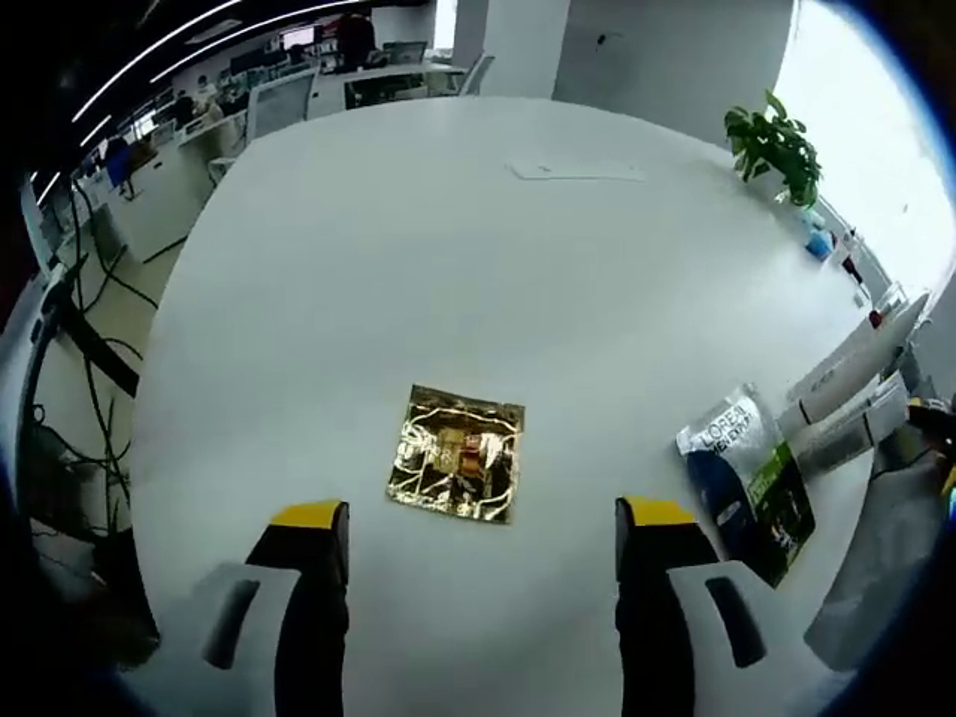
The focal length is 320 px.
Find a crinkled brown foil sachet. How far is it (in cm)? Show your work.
Location: (456, 456)
Edge pixels: (399, 443), (517, 466)
Span in pixels = √((517 - 399)² + (466 - 443)²) = 120 px
Actual span ≈ 6.4 cm
Distance from the camera = focal length × actual span / span in pixels = 320 × 6.4 / 120 = 17.1 cm
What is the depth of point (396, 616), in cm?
11.0
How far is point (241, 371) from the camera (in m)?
0.173
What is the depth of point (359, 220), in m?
0.268
